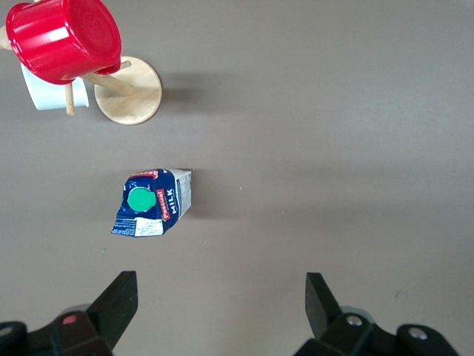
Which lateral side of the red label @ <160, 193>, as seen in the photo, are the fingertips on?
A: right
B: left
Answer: A: right
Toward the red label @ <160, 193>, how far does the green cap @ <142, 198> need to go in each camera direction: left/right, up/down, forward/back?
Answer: Right by 1.3 centimetres, then up by 0.5 centimetres, then forward by 3.9 centimetres.
